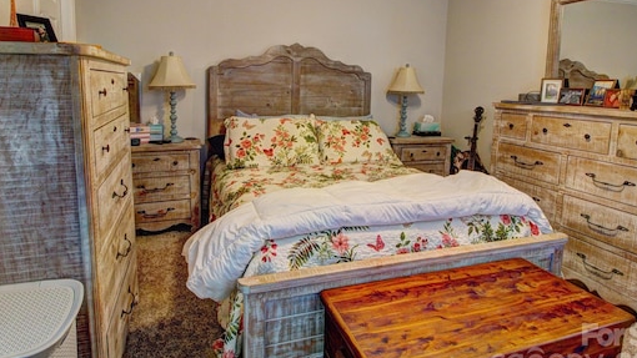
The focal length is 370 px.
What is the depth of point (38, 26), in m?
1.689
